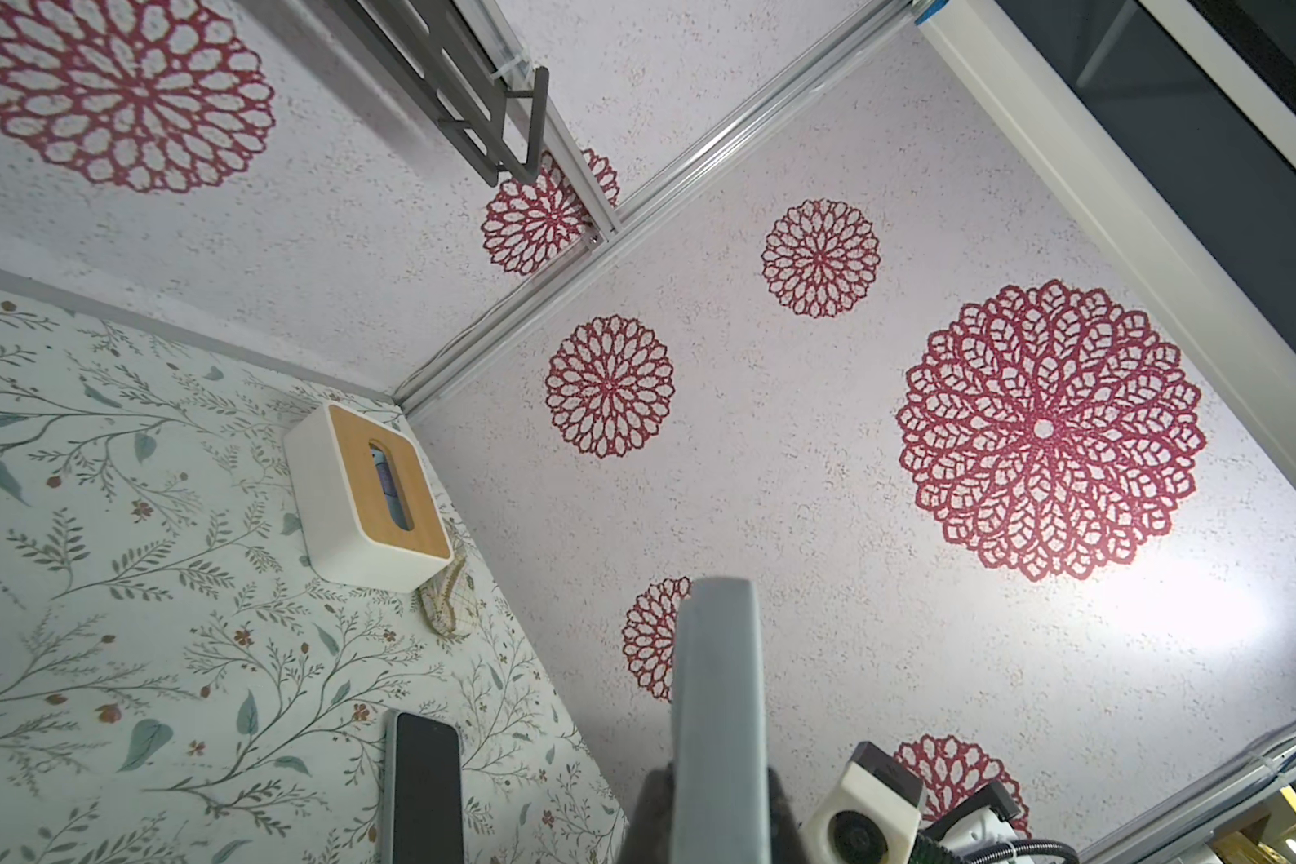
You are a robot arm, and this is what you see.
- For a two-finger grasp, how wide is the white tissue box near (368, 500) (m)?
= 0.134
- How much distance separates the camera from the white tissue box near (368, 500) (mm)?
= 547
